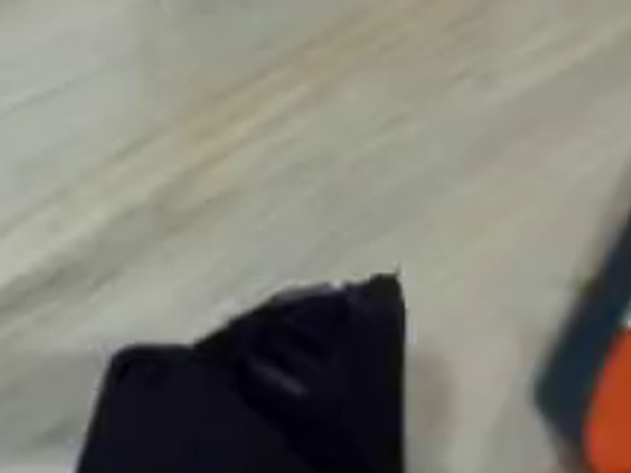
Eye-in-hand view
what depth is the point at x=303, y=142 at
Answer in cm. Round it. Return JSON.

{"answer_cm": 35}

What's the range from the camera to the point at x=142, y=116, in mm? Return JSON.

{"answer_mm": 346}

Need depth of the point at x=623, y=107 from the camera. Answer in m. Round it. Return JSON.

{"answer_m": 0.36}

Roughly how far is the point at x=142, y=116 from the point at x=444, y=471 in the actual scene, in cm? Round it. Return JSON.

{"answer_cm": 15}

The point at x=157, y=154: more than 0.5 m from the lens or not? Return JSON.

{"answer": false}

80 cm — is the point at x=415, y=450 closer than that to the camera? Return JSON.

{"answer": true}

